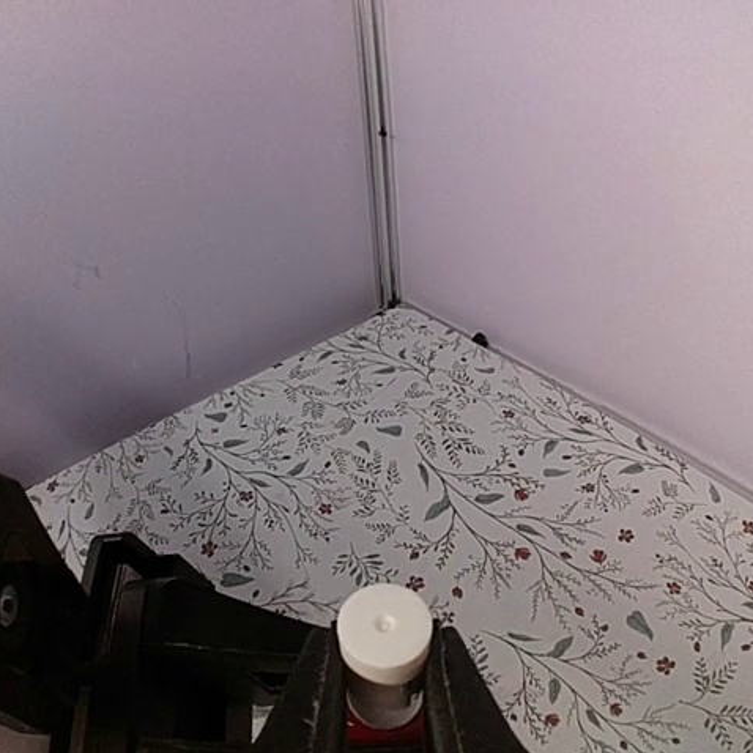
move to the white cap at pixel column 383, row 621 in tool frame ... Left 0 millimetres, up 19 millimetres, back 8 millimetres.
